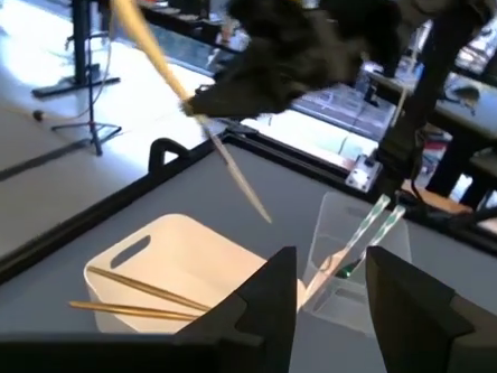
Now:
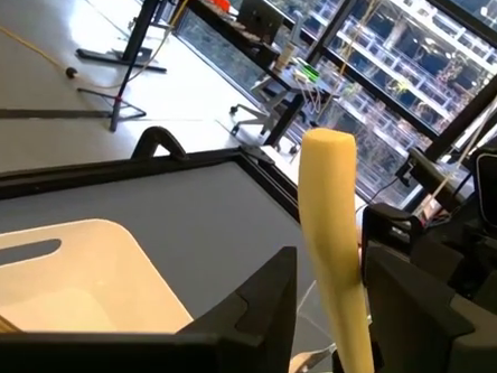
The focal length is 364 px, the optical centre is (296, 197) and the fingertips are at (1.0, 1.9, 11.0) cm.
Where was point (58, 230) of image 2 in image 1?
[146, 230]
